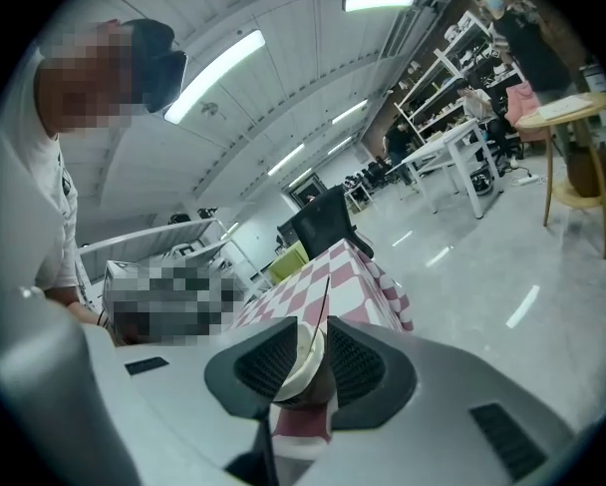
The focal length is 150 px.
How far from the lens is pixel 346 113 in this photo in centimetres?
294.3

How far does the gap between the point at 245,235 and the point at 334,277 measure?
4.946 m

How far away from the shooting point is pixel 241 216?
475.2 cm

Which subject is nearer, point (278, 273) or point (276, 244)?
point (278, 273)

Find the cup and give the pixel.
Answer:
(304,353)

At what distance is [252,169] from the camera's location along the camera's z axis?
139.36 inches

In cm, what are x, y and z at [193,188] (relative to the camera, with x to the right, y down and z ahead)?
(-221.6, -110.2, 255.8)

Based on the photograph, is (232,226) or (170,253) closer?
(170,253)

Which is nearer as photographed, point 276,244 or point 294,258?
point 294,258

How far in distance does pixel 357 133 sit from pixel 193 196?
16.941 ft

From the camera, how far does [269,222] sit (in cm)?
469.9

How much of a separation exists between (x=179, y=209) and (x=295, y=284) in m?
2.931

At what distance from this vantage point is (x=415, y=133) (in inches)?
118.38

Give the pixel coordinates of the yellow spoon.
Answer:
(325, 293)

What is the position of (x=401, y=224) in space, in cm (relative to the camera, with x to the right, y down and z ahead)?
(147.8, -28.7, 198.3)

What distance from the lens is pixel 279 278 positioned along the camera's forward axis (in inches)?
101.54

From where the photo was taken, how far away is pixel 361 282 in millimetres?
269

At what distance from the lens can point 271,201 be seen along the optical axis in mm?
4567

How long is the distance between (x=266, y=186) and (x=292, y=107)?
103.72 inches
